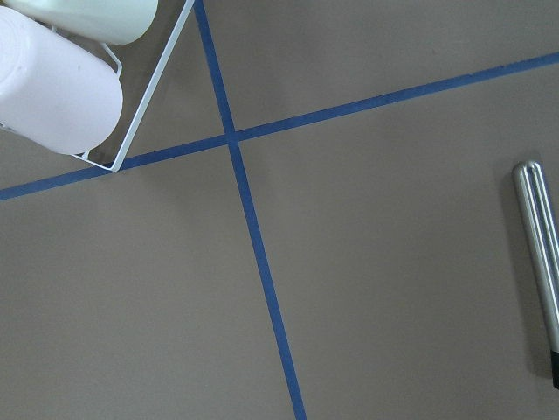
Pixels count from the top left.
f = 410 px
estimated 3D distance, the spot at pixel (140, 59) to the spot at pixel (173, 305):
230 mm.
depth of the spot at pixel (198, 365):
375 mm.
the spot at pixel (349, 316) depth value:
377 mm.
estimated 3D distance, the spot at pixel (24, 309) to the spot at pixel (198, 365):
169 mm.
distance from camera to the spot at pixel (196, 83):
378 mm.
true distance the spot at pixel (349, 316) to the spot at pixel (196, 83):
259 mm.
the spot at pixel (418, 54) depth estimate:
382 mm.
